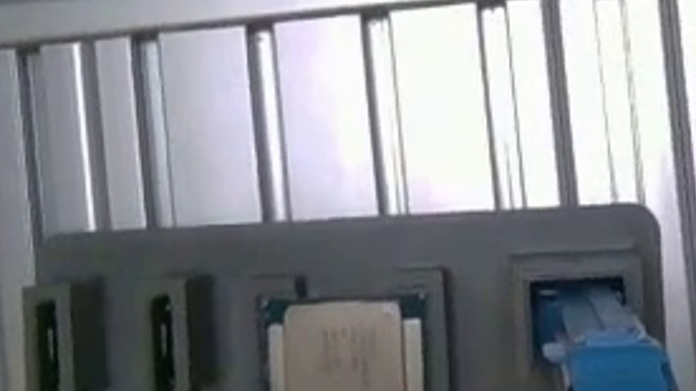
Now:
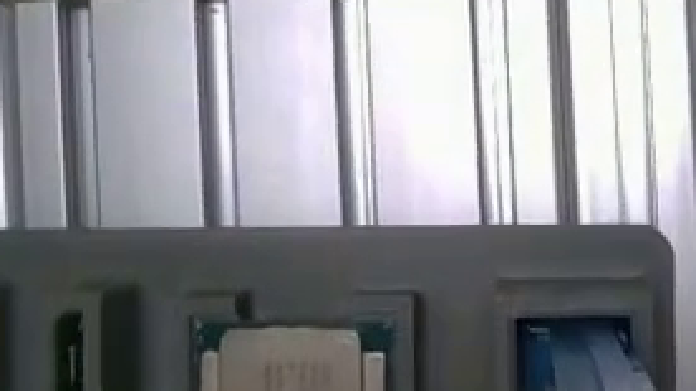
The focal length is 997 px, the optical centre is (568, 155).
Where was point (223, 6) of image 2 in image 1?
[269, 35]
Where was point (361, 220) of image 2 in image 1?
[394, 210]
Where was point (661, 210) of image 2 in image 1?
[647, 191]
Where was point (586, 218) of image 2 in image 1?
[584, 200]
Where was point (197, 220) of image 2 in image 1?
[256, 217]
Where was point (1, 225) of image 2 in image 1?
[91, 228]
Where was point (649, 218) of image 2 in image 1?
[637, 197]
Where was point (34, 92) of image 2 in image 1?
[113, 115]
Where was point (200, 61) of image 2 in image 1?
[253, 83]
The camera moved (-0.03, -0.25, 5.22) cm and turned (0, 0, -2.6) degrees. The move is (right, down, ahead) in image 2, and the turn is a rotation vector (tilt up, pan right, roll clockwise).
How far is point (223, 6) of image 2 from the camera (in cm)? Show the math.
Match in image 1: (269, 35)
Lens distortion: small
With the camera's turn undone = (269, 35) rotated by (0, 0, 2.6) degrees = (275, 22)
Shift in x = 275 - 223 = 52 px
Pixels from centre = 275 - 568 = -293 px
Depth = (focal length * move right - pixels from centre * move ahead) / shift = (997 * (-0.03) - (-293) * 5.22) / 52 = (-29.91 - (-1529.46)) / 52 = 1499.55 / 52 = 28.8 cm
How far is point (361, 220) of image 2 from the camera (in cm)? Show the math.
Match in image 1: (394, 210)
Lens distortion: small
With the camera's turn undone = (394, 210) rotated by (0, 0, 2.6) degrees = (392, 202)
Shift in x = 392 - 361 = 31 px
Pixels from centre = 392 - 568 = -176 px
Depth = (focal length * move right - pixels from centre * move ahead) / shift = (997 * (-0.03) - (-176) * 5.22) / 31 = (-29.91 - (-918.72)) / 31 = 888.81 / 31 = 28.7 cm
